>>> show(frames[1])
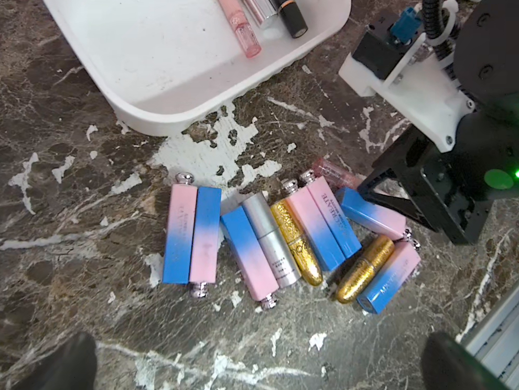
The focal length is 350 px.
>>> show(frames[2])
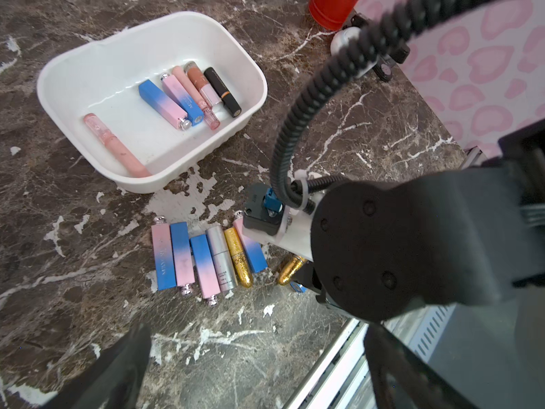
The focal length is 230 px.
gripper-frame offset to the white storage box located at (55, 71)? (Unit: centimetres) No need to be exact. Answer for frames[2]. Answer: 21 centimetres to the left; 10 centimetres up; 21 centimetres forward.
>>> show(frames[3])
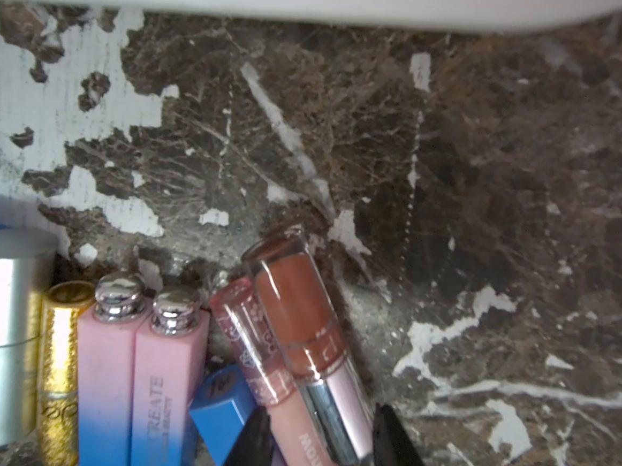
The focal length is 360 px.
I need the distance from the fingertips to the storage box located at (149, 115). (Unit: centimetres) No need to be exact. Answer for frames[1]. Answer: 18 centimetres.
